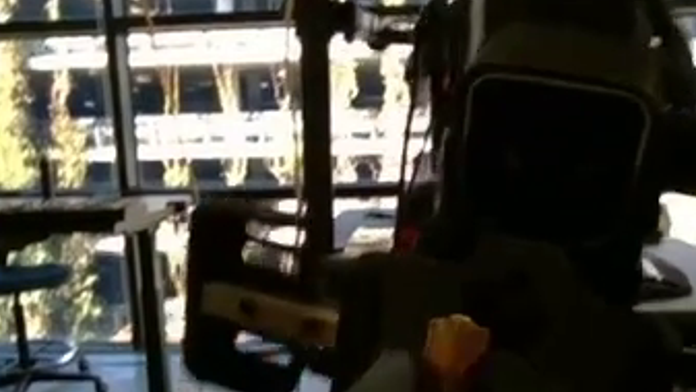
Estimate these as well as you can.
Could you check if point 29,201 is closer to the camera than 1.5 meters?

No

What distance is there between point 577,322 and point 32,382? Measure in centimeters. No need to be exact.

Approx. 347 centimeters

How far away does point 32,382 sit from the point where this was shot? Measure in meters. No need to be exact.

Approx. 3.12 meters

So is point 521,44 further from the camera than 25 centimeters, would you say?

No

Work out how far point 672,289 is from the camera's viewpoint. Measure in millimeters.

Approx. 1022 millimeters

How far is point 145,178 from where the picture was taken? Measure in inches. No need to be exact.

Approx. 128 inches

